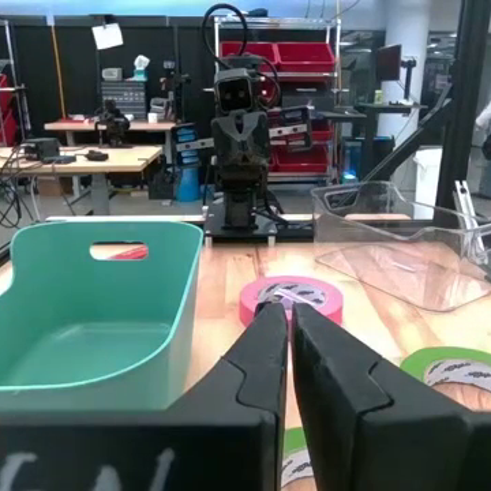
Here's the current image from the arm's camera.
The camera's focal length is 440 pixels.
What sign is the green tape roll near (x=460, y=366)'s horizontal offset from centre if leftward counts as positive, positive or negative? Answer: Negative.
If the green tape roll were dragged vertically to the bottom of the photo, would the bottom-left quarter contain it? Answer: No.
